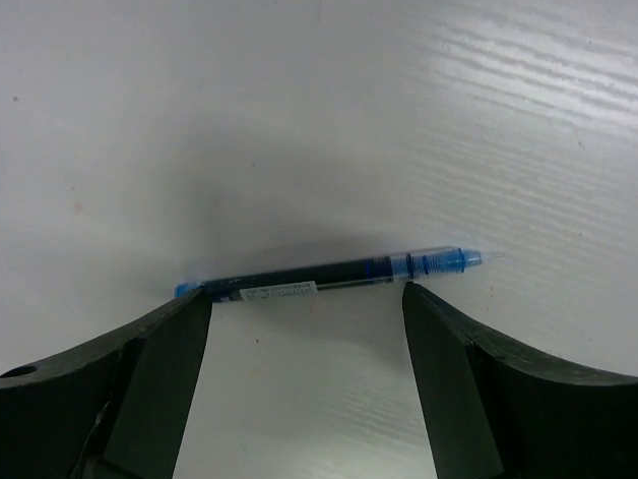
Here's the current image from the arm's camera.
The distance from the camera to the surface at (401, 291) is 6 inches.
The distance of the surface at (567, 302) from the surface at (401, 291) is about 2 inches.
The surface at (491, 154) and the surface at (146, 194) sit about 5 inches from each other.
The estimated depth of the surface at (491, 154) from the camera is 5 inches.
